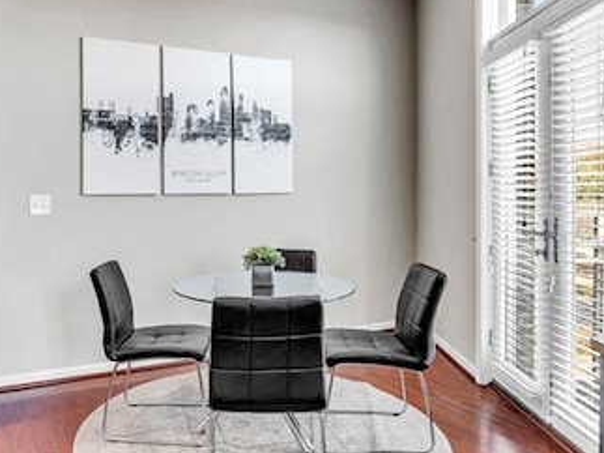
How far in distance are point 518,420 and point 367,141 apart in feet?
7.45

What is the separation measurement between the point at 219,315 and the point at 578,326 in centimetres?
166

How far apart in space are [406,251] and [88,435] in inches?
115

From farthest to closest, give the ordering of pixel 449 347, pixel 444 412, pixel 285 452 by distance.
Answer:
pixel 449 347
pixel 444 412
pixel 285 452

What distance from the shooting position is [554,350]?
2.95 m

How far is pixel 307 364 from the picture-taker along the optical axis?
2153 mm

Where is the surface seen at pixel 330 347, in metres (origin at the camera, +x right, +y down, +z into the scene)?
(0.12, 0.58, 2.82)

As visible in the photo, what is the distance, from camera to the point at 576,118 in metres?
2.69

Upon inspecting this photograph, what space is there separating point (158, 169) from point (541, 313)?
2.35 metres

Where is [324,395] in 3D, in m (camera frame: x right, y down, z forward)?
(0.07, 0.62, 2.17)

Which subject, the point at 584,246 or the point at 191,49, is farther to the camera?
the point at 191,49

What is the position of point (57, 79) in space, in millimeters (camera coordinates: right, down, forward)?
(-1510, -904, 3270)

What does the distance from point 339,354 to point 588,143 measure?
143 cm

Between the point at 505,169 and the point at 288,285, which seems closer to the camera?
the point at 288,285

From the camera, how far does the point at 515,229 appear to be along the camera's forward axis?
3.33 metres

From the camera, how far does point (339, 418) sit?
3034 millimetres

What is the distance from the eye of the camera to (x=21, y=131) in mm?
3170

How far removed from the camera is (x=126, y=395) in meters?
3.00

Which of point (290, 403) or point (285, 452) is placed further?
point (285, 452)

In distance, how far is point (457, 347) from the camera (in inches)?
162

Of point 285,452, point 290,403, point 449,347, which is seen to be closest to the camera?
point 290,403

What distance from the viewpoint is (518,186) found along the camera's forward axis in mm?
3248

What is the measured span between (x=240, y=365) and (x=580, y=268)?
161cm
